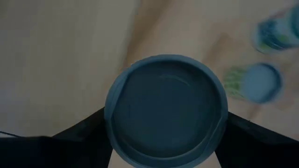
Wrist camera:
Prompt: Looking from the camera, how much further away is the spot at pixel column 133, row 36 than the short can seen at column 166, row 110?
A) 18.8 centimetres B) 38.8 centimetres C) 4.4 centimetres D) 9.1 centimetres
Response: A) 18.8 centimetres

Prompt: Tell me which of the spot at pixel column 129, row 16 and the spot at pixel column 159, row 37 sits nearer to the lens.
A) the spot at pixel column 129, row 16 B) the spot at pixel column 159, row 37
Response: A) the spot at pixel column 129, row 16

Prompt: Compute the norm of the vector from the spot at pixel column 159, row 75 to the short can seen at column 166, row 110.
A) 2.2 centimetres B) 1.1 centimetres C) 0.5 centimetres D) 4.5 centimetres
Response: A) 2.2 centimetres

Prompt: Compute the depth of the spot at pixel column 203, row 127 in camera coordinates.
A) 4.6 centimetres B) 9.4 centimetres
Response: B) 9.4 centimetres

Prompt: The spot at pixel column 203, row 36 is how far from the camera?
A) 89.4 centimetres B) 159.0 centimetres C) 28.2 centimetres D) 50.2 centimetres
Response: C) 28.2 centimetres

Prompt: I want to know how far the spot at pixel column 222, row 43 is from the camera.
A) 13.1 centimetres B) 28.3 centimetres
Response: B) 28.3 centimetres

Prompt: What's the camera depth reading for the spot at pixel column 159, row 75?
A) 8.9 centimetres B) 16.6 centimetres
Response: A) 8.9 centimetres

